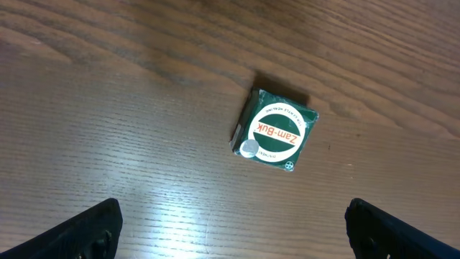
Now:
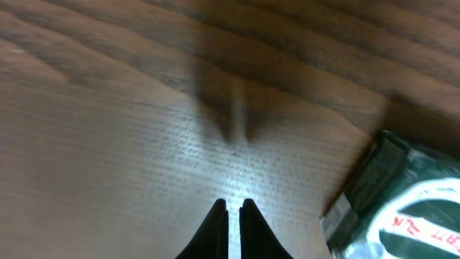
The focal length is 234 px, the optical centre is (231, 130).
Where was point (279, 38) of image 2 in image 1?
[196, 40]
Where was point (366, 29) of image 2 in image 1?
[237, 37]
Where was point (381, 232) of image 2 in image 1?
[254, 133]
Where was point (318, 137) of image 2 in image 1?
[221, 92]
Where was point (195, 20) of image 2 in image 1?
[152, 30]
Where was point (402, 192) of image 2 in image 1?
[259, 110]
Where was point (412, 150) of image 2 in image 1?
[260, 89]
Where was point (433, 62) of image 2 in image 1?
[269, 53]
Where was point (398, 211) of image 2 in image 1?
[259, 121]
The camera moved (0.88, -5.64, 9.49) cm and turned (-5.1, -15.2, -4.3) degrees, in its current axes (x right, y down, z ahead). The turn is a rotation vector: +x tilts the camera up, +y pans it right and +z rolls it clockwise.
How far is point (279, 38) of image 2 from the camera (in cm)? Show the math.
Same point in image 1: (196, 40)
Lens distortion: small
With the camera's turn undone = (196, 40) rotated by (5.1, 15.2, 4.3) degrees = (266, 15)
Shift in y = 15 - 38 = -23 px
Pixels from centre = 15 - 130 = -115 px
Depth = (focal length * move down - pixels from centre * move ahead) / shift = (234 * (-5.64) - (-115) * 9.49) / (-23) = (-1319.76 - (-1091.35)) / (-23) = -228.41 / (-23) = 9.9 cm
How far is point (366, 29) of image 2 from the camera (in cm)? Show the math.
Same point in image 1: (237, 37)
Lens distortion: small
With the camera's turn undone = (237, 37) rotated by (5.1, 15.2, 4.3) degrees = (311, 10)
Shift in x = 311 - 366 = -55 px
Pixels from centre = 311 - 231 = 80 px
Depth = (focal length * move right - pixels from centre * move ahead) / shift = (234 * 0.88 - 80 * 9.49) / (-55) = (205.92 - 759.2) / (-55) = -553.28 / (-55) = 10.1 cm
